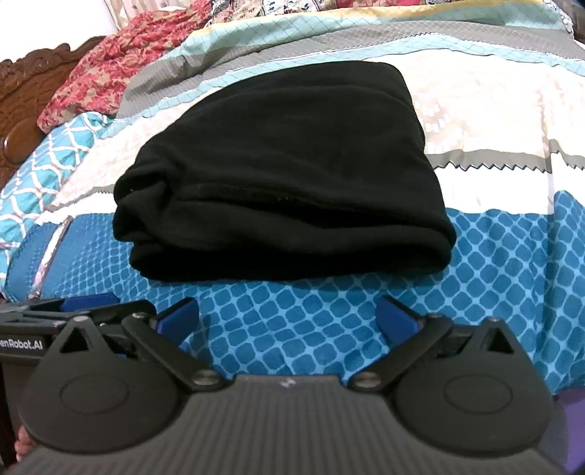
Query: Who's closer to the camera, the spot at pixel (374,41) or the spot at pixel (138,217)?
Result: spot at pixel (138,217)
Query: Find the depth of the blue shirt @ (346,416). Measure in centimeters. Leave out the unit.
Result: Not in view.
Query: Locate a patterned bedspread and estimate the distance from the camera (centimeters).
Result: (475,255), 12.2 centimetres
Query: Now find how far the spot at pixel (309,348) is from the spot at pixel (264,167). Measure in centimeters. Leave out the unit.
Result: 10.0
